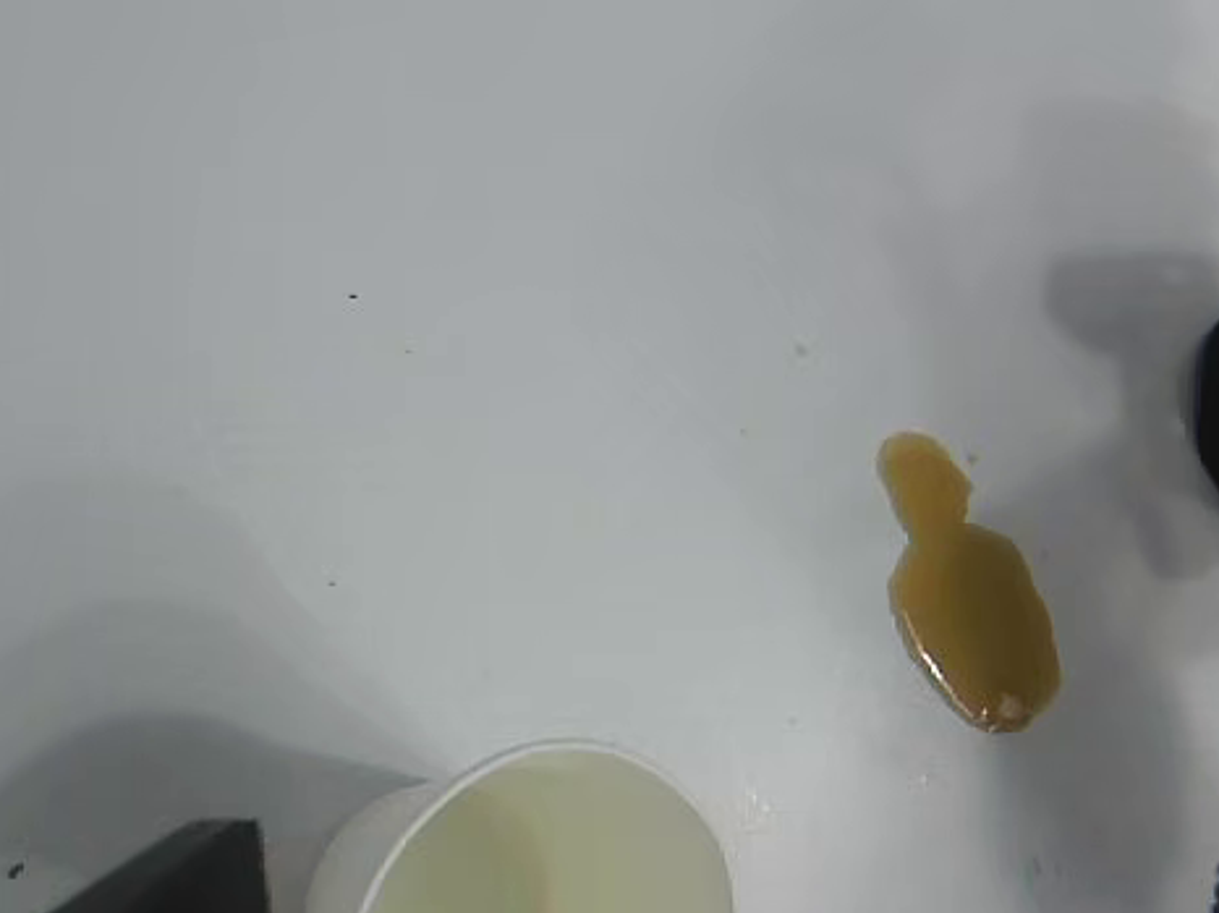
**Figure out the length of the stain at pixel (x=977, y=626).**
Around 0.090 m.

